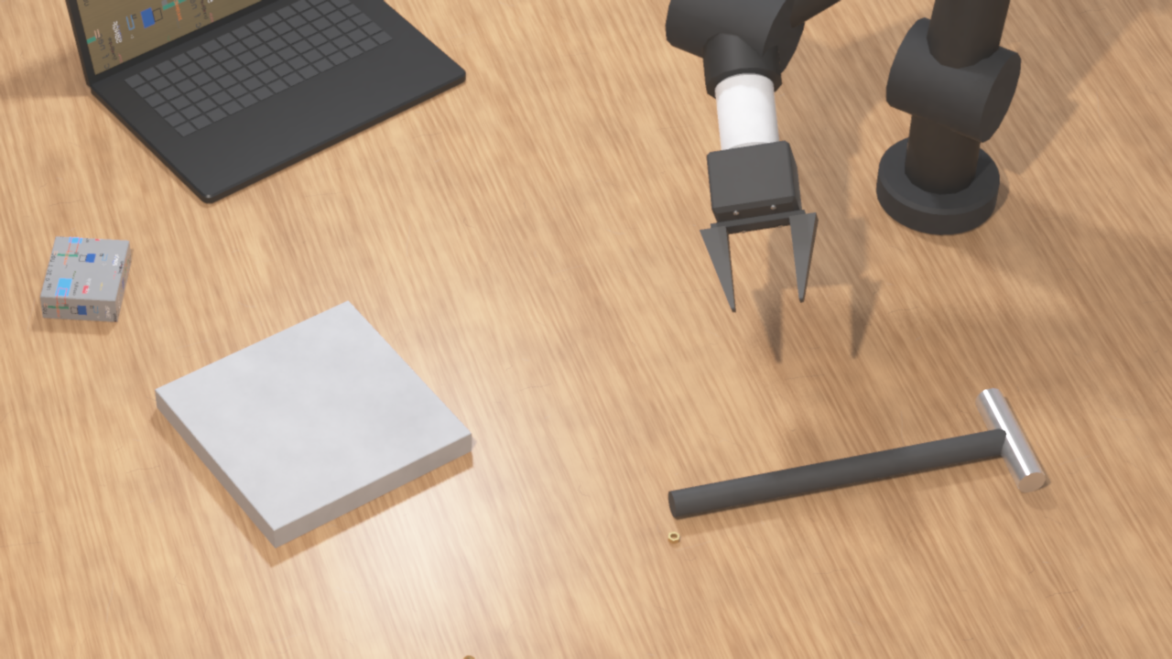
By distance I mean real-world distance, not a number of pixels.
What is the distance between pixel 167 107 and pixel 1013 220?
870 millimetres

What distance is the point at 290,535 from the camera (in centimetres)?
269.5

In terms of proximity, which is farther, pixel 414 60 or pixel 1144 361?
pixel 414 60

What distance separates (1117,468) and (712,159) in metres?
0.476

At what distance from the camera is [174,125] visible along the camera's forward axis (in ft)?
10.089

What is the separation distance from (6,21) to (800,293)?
100.1 cm

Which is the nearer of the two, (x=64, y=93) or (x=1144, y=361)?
(x=1144, y=361)

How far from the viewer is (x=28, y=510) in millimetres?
2717

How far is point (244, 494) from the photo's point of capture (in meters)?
2.705

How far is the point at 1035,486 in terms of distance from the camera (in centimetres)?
276.6

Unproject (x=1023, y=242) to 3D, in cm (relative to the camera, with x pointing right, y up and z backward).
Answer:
(43.7, 8.7, -301.0)

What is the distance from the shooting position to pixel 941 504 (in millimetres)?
2756

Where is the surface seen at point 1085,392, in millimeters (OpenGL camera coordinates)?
(474, -60, -2864)

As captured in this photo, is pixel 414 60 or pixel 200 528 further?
pixel 414 60

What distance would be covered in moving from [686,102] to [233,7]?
0.492 meters

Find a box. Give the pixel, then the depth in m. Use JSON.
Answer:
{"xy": [86, 279], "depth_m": 2.888}

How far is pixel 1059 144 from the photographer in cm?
311.7

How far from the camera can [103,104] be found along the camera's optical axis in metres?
3.109

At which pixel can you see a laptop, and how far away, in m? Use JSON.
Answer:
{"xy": [252, 79], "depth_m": 3.131}
